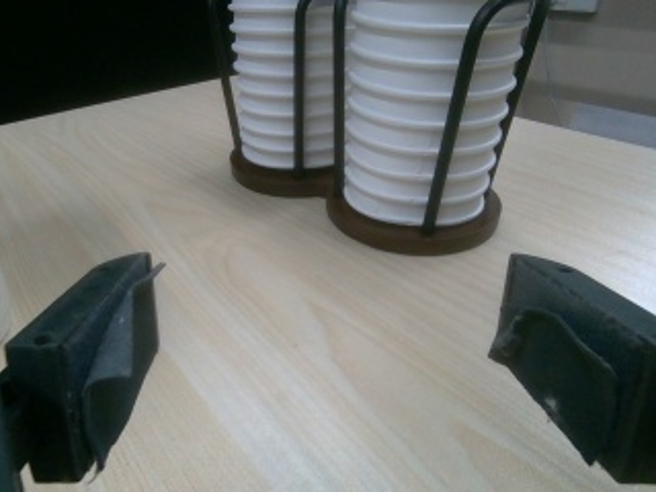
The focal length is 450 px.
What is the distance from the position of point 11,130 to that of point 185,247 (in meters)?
0.303

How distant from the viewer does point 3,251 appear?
0.247m

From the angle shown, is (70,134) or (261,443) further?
(70,134)

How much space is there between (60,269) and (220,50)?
0.178 meters

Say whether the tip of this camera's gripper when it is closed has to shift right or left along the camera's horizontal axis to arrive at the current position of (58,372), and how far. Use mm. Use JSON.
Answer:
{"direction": "left", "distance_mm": 37}

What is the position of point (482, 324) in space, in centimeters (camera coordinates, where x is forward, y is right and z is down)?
(20.7, 6.9, 3.5)

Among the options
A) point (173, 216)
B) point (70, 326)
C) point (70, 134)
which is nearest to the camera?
point (70, 326)

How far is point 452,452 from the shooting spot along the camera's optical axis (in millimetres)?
155

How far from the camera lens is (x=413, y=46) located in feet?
0.672

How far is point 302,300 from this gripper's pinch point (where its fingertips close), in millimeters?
108

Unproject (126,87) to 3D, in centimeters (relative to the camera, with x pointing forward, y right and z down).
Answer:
(62.1, -29.3, -23.1)

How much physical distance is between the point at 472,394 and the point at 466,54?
13.9 cm

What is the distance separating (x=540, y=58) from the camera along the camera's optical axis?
4.933 ft

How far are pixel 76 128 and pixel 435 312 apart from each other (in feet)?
1.285

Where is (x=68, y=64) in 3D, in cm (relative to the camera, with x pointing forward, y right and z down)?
(56.5, -34.8, -24.4)

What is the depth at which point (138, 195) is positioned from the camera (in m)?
0.307

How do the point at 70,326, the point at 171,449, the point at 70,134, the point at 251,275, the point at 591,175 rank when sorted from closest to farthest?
1. the point at 70,326
2. the point at 171,449
3. the point at 251,275
4. the point at 591,175
5. the point at 70,134

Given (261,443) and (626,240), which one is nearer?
(261,443)

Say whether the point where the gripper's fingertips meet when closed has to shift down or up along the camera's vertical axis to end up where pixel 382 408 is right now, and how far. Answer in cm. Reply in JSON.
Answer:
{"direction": "down", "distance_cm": 5.4}

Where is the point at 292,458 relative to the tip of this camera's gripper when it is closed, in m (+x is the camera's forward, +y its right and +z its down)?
(0.037, -0.010, 0.065)

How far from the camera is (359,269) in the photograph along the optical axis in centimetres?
23.9

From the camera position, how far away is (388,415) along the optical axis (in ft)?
0.544

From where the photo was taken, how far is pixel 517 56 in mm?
222

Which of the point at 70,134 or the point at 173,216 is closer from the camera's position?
the point at 173,216

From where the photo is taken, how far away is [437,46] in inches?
7.94

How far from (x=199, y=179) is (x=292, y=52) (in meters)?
0.120

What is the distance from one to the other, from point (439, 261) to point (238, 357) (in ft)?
0.400
